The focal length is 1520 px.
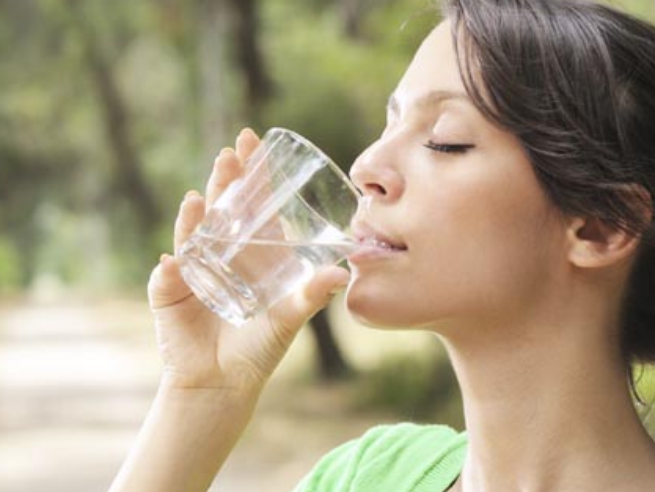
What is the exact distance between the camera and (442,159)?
1449 millimetres

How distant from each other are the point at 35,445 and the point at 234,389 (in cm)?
840

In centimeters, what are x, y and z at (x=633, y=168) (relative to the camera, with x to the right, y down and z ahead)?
(29, -7, 145)

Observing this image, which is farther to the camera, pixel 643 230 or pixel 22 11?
pixel 22 11

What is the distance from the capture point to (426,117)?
147cm

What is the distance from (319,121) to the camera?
32.0 ft

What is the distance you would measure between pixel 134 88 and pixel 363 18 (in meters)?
8.95

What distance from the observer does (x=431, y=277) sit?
143 centimetres

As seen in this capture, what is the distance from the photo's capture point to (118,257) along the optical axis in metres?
29.7

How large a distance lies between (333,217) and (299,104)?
8.62m

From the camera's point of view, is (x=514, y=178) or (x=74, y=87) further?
(x=74, y=87)

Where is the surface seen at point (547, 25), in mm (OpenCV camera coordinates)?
(209, -209, 1445)

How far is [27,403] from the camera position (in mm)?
11834

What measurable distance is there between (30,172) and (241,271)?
22.3 metres

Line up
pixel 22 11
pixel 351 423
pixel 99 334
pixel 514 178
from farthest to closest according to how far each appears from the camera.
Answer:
pixel 99 334, pixel 22 11, pixel 351 423, pixel 514 178

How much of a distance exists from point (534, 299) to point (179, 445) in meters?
0.40

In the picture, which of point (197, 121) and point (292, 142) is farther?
point (197, 121)

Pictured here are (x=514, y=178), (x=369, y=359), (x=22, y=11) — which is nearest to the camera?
(x=514, y=178)

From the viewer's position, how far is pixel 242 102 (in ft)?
35.5

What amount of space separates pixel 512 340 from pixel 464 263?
110mm

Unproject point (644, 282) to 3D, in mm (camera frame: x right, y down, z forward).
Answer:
(329, 37, 1573)

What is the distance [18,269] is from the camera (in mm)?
38788

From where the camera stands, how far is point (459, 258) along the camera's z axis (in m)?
1.43
